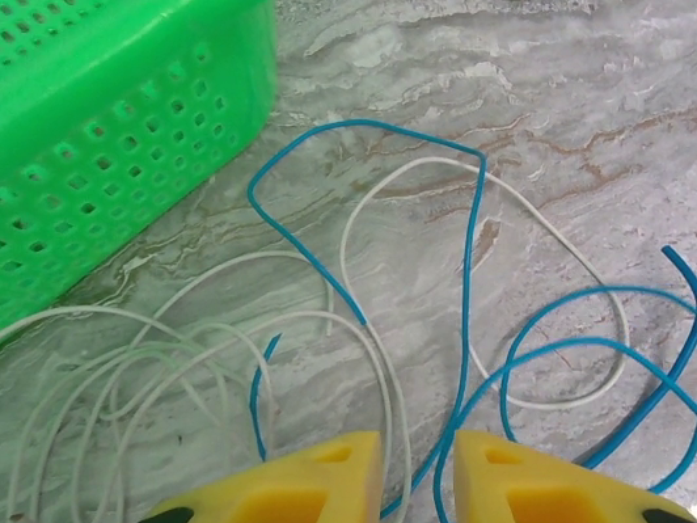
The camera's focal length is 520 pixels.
required lateral move for the green plastic basket located at 131,58 - left
the green plastic basket located at 131,58 vert. offset from the gripper axis, wrist cam - up: 3 inches
